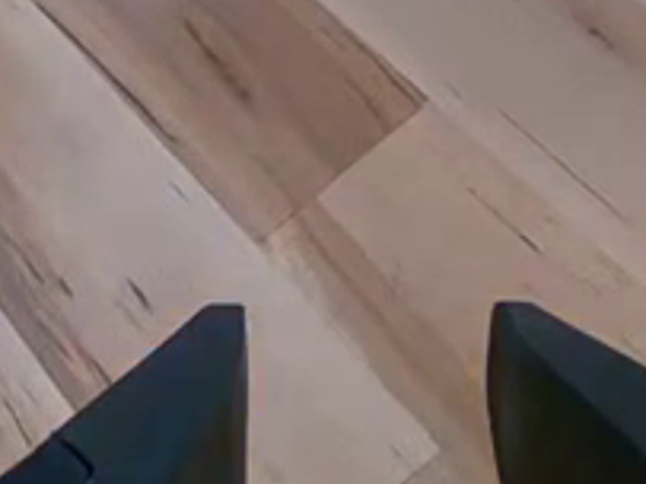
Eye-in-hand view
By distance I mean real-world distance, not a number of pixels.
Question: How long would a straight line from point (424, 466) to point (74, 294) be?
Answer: They're about 0.072 metres apart.

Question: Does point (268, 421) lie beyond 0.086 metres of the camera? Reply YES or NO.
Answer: YES

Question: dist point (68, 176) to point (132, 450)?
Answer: I get 0.141 metres.

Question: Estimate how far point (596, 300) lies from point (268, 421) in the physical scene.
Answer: It comes to 0.060 metres.

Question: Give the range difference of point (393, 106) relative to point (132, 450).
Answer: Around 0.129 metres, I think.

